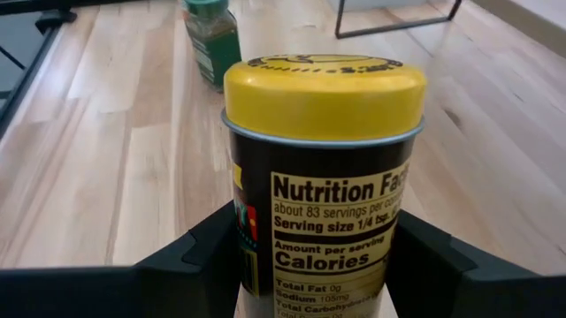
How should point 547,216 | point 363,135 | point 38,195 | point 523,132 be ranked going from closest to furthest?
point 363,135 < point 547,216 < point 38,195 < point 523,132

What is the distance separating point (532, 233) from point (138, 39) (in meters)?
0.545

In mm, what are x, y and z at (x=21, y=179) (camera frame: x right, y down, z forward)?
(-261, 18, 283)

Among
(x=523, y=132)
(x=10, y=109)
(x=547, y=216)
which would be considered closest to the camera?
(x=547, y=216)

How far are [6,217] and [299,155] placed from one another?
32.8 cm

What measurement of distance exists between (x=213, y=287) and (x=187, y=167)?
0.783ft

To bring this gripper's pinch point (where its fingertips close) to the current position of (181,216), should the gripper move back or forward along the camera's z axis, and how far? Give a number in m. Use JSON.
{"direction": "forward", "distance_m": 0.146}

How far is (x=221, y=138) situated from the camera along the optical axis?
12.30 inches

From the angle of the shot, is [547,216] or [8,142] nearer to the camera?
[547,216]

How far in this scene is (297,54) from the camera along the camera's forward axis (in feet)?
1.346

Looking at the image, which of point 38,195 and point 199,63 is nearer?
point 38,195

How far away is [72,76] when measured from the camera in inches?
15.32

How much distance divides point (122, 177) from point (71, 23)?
1.244ft

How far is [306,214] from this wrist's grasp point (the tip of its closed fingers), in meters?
0.049

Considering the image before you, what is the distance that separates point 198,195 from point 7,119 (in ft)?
0.887

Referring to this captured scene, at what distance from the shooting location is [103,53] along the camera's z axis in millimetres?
422

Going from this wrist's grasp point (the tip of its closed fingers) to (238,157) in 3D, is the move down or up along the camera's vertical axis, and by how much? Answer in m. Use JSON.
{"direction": "up", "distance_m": 0.019}

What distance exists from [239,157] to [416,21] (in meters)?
0.510

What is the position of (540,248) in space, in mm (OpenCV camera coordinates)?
(209, 71, 231)

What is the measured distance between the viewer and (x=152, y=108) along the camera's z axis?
34.5cm

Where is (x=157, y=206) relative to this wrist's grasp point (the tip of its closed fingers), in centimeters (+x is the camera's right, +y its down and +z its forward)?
(-12.6, 2.3, 15.3)

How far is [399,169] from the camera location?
0.062 metres

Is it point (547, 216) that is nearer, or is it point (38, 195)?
point (547, 216)

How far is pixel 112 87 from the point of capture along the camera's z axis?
37.2cm

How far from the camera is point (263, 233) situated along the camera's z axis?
0.068m

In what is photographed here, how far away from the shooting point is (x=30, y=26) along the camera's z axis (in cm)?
48.9

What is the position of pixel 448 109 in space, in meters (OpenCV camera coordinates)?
(0.193, -0.061, 0.334)
